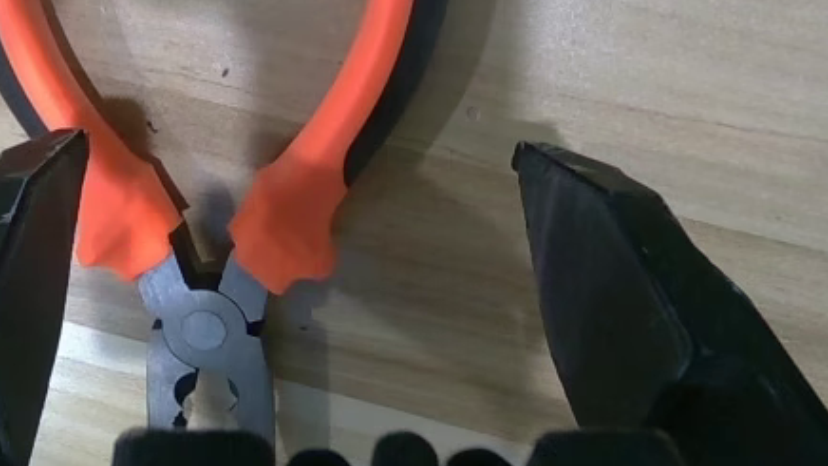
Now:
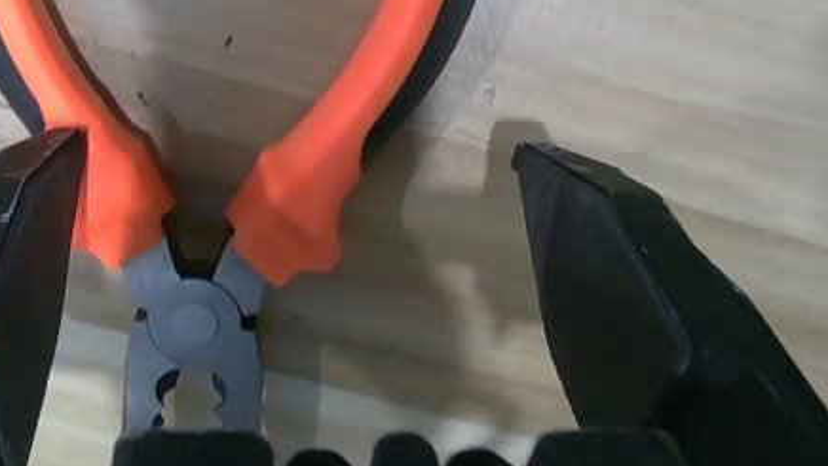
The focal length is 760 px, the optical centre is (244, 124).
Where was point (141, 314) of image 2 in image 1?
[157, 324]
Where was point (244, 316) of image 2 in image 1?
[249, 323]
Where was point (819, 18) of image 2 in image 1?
[795, 25]
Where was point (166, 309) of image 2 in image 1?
[178, 317]
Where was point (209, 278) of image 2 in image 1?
[215, 288]
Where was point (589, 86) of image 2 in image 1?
[570, 100]
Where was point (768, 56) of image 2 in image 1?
[747, 64]
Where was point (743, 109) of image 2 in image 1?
[727, 116]
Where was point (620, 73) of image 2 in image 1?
[599, 86]
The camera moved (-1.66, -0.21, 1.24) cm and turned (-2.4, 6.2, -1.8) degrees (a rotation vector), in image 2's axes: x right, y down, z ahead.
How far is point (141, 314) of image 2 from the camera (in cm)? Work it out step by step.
In image 1: (157, 324)
Lens distortion: small
With the camera's turn undone = (157, 324) rotated by (2.4, -6.2, 1.8) degrees = (68, 290)
Parallax in x = 68 − 141 = -73 px
Pixels from centre = 68 − 244 = -176 px
Depth = (focal length × move right − pixels from centre × move ahead) ÷ parallax = (760 × (-1.66) − (-176) × 1.24) ÷ (-73) = (-1261.6 − (-218.24)) ÷ (-73) = -1043.36 ÷ (-73) = 14.3 cm
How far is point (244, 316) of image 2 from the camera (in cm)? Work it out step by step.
In image 1: (249, 323)
Lens distortion: small
With the camera's turn undone = (249, 323) rotated by (2.4, -6.2, 1.8) degrees = (161, 289)
Parallax in x = 161 − 244 = -83 px
Pixels from centre = 161 − 244 = -83 px
Depth = (focal length × move right − pixels from centre × move ahead) ÷ parallax = (760 × (-1.66) − (-83) × 1.24) ÷ (-83) = (-1261.6 − (-102.92)) ÷ (-83) = -1158.68 ÷ (-83) = 14.0 cm
